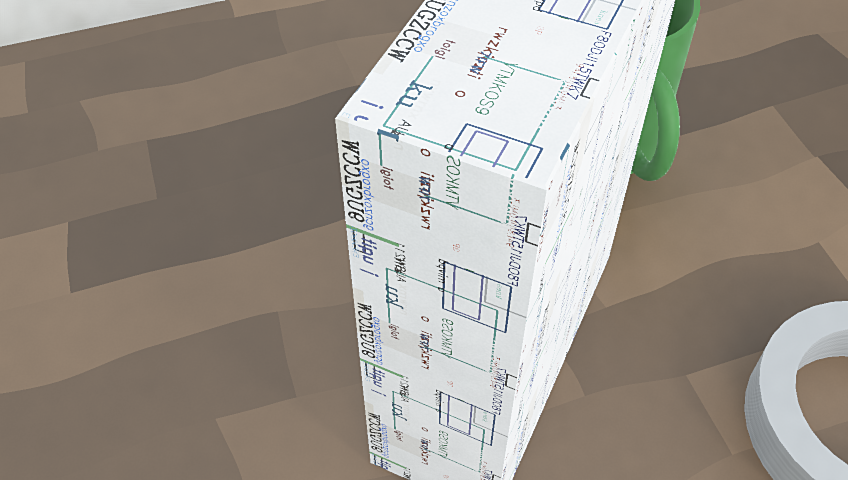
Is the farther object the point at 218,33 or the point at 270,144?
the point at 218,33

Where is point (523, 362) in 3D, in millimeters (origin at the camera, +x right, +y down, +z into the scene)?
(32, 40, 297)

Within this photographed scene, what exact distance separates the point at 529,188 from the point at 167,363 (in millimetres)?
264

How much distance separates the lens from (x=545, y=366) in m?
0.37

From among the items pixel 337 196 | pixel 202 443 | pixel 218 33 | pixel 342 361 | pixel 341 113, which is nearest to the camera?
pixel 341 113

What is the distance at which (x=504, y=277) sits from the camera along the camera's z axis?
0.26 metres

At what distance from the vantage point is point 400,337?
310 mm

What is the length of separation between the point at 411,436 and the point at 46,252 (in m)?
0.23

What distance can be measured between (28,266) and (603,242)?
0.950 feet

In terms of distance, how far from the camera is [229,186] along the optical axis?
1.658 ft

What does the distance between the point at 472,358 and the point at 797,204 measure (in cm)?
27.8

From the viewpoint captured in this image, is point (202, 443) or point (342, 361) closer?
point (202, 443)

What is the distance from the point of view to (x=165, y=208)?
49.5 cm

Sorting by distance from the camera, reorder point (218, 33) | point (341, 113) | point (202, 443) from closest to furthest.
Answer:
point (341, 113) < point (202, 443) < point (218, 33)

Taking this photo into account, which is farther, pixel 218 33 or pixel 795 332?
pixel 218 33

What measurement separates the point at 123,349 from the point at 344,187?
8.89 inches

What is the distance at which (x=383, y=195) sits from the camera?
25.6cm

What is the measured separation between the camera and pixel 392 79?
0.818ft

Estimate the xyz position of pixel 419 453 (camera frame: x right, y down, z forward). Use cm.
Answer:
(-0.2, 8.7, 37.3)

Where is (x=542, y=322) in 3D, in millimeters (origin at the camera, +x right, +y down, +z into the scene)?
(40, 28, 308)

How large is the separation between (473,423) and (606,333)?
0.443 feet

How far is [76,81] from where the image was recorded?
559 millimetres

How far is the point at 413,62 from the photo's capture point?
25.4 centimetres
